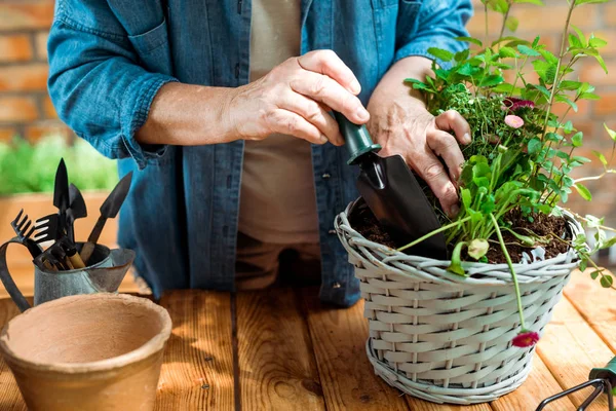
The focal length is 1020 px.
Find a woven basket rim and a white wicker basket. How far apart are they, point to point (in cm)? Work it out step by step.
Woven basket rim: pixel (439, 265), depth ≈ 118.5 cm
White wicker basket: pixel (450, 319), depth ≈ 122.1 cm
Difference in the image plane ≈ 6.8 cm
Depth difference = 122.1 - 118.5 = 3.6 cm
Total distance = √(difference in the image plane² + depth difference²) = √(6.8² + 3.6²) = 7.7 cm
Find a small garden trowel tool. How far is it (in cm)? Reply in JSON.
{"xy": [392, 193], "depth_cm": 125.8}
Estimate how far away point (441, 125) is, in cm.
135.5
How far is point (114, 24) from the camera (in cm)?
147.5
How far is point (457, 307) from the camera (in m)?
1.21
